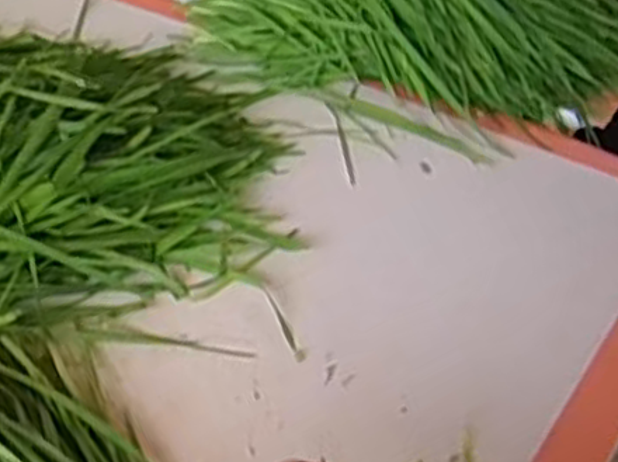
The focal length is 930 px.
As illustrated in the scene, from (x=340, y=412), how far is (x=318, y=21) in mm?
376

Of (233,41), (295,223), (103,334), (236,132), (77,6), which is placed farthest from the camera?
(77,6)

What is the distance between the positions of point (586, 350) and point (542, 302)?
0.046m

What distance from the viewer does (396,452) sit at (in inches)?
20.30

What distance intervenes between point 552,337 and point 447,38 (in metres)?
0.294

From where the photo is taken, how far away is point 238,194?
2.196 feet

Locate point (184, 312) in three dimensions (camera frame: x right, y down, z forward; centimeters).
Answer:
(-7.9, 5.2, 59.7)

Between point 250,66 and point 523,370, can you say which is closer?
point 523,370

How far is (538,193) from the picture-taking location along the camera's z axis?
67.8 centimetres

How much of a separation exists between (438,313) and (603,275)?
118 millimetres

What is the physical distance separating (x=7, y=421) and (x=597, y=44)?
1.915ft

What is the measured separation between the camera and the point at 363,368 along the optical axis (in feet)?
1.831

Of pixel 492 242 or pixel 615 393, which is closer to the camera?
pixel 615 393

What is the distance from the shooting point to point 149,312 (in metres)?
0.598

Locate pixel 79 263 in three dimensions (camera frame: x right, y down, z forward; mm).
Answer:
(-146, 20, 596)

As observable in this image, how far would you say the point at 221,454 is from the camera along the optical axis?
51.8cm

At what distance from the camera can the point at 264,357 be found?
56.8 cm

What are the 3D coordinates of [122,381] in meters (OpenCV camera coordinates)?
(-0.110, 0.089, 0.557)

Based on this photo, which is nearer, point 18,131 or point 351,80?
point 18,131

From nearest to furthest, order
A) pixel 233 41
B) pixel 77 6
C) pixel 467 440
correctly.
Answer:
pixel 467 440, pixel 233 41, pixel 77 6

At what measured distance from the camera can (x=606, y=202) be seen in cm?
66.7

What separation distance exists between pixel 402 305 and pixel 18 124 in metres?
0.282

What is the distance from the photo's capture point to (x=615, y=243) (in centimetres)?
63.5
